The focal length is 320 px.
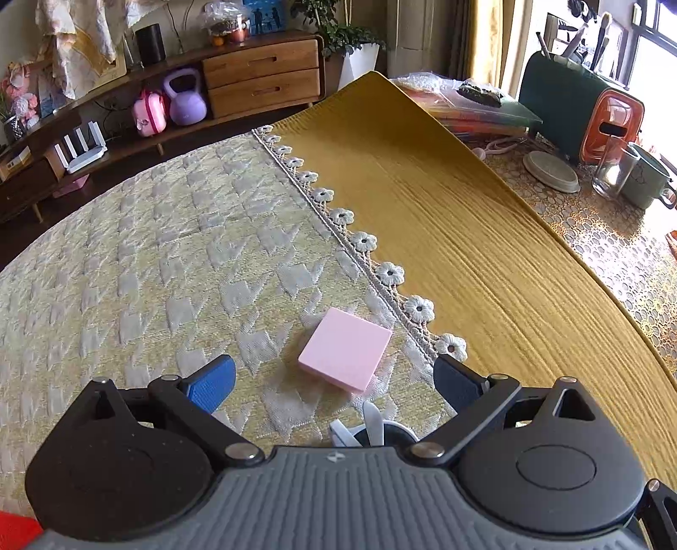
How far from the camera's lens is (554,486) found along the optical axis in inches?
1.59

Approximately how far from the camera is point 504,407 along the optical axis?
0.243 feet

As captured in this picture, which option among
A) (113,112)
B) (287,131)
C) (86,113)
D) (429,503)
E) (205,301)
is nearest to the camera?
(429,503)

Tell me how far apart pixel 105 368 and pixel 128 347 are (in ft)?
0.081

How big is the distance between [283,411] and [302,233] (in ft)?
0.460

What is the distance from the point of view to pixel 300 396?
0.560 ft

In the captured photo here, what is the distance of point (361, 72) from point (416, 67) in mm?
273

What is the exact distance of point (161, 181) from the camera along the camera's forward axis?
0.315 m

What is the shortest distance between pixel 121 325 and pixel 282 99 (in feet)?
4.409

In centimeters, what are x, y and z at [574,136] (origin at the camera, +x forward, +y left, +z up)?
(29.9, -31.9, 19.4)

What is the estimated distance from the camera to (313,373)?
17.4 cm

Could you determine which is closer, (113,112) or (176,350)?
(176,350)

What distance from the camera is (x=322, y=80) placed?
124.2 centimetres

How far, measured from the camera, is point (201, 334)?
19.7 centimetres

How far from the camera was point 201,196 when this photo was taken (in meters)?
0.292

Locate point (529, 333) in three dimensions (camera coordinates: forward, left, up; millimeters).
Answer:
(188, -135, -35)

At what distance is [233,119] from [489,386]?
155.2 cm

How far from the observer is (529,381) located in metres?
0.167

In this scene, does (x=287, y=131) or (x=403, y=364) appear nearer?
(x=403, y=364)

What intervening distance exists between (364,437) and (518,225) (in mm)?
230

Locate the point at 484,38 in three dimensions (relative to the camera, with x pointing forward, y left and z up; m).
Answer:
(0.951, -0.647, 1.057)

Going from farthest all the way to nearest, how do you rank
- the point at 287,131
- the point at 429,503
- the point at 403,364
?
the point at 287,131 > the point at 403,364 > the point at 429,503

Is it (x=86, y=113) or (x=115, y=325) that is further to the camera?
(x=86, y=113)
